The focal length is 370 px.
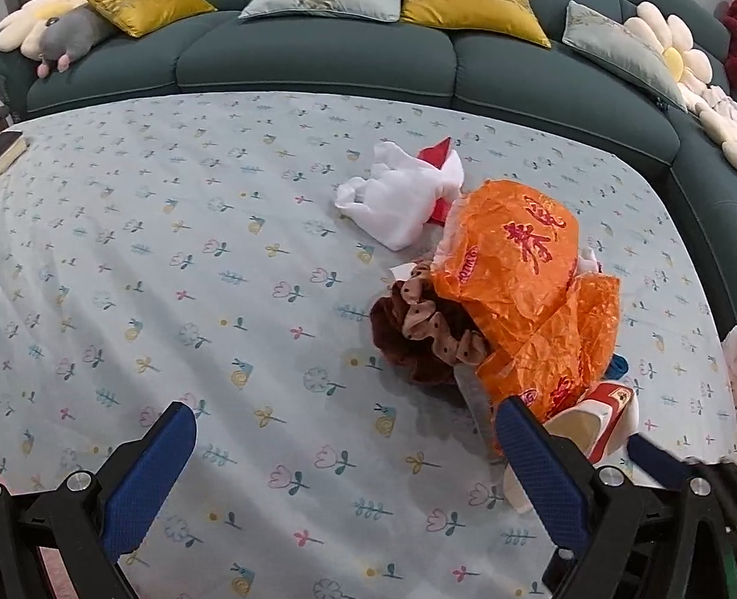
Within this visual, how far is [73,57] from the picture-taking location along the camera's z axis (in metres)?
0.669

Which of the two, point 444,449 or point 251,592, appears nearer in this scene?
point 251,592

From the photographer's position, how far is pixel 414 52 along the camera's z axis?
0.712 meters

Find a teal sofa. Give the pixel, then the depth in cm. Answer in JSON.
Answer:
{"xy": [311, 53], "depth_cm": 70.4}

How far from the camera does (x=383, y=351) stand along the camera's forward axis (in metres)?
0.226

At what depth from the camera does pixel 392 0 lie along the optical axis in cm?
74.8

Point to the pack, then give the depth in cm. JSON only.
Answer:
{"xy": [601, 414], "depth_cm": 15.1}

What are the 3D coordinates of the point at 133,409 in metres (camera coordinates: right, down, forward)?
(-0.157, 0.075, 0.205)

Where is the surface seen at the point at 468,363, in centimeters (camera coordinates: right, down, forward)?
(5.4, 3.4, 19.3)

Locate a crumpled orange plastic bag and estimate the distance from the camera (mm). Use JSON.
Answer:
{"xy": [522, 288], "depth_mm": 179}

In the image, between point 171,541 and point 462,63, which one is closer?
point 171,541

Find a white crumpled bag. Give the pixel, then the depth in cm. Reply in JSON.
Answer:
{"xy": [402, 196], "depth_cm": 28.3}

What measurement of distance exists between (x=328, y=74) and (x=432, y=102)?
248 millimetres

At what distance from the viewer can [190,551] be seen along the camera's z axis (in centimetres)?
16.3

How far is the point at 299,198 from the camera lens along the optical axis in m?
0.324

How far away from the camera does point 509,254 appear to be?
189 mm

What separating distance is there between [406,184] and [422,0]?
0.895 meters

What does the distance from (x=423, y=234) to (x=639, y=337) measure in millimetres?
224

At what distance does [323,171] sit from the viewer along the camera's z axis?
0.349m

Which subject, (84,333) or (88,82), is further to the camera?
(88,82)

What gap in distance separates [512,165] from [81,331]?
0.461 metres

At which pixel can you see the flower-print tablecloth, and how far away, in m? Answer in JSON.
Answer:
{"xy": [221, 323], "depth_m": 0.249}
